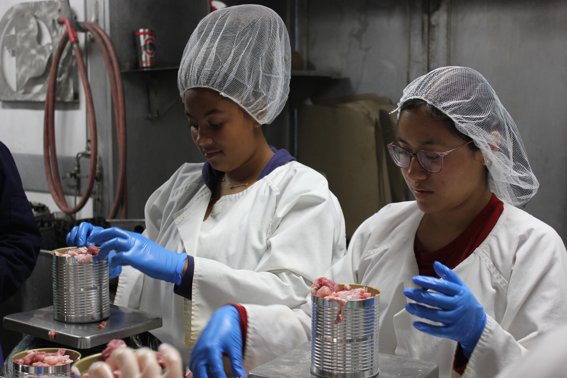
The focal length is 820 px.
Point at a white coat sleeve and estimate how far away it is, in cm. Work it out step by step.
Position in the image: (280, 259)
Edges: (191, 323), (339, 210)
Size in the image = √((339 − 191)² + (323 − 210)²) = 186 px
Actual size ≈ 39.0 cm
Depth = focal length × actual size ÷ size in the image = 820 × 39.0 ÷ 186 = 171.9 cm
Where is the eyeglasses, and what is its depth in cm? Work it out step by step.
Position in the image: (421, 156)
Edges: (390, 155), (470, 142)
Size in the image = √((470 − 390)² + (155 − 142)²) = 81 px
Actual size ≈ 15.2 cm
Depth = focal length × actual size ÷ size in the image = 820 × 15.2 ÷ 81 = 153.9 cm
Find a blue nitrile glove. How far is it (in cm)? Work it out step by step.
Position in the image: (139, 254)
Edges: (90, 235), (182, 271)
Size in the image = √((182 − 90)² + (271 − 235)²) = 99 px
Actual size ≈ 20.0 cm
Depth = focal length × actual size ÷ size in the image = 820 × 20.0 ÷ 99 = 165.7 cm
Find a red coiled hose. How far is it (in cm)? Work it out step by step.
Position in the image: (92, 120)
Edges: (85, 23), (85, 203)
Size in the image = 203 − 23 = 180 px
Actual size ≈ 60.2 cm
Depth = focal length × actual size ÷ size in the image = 820 × 60.2 ÷ 180 = 274.2 cm
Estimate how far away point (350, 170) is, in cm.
297.7
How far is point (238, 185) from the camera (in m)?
1.900
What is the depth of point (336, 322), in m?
1.254
